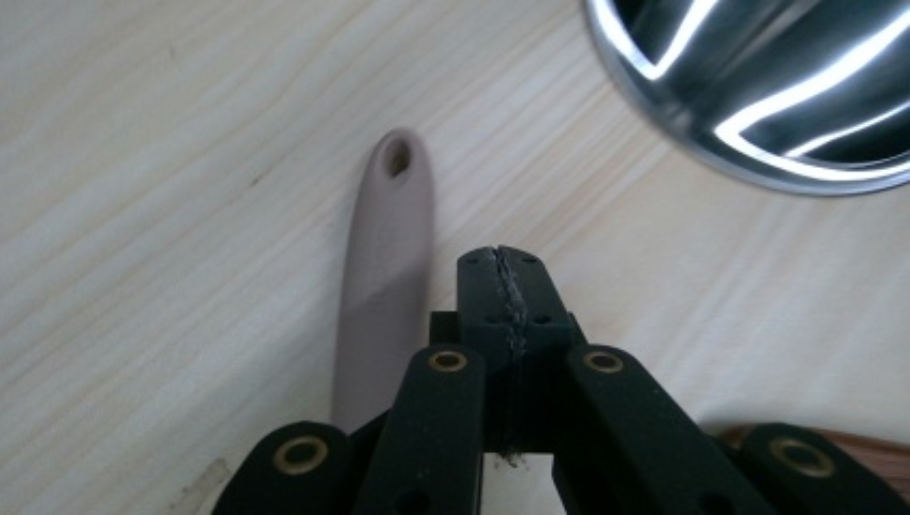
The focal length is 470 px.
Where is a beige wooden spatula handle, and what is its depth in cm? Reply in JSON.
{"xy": [383, 282], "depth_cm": 12.6}
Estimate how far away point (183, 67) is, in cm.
14.6
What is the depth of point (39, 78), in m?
0.14
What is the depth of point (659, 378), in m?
0.13
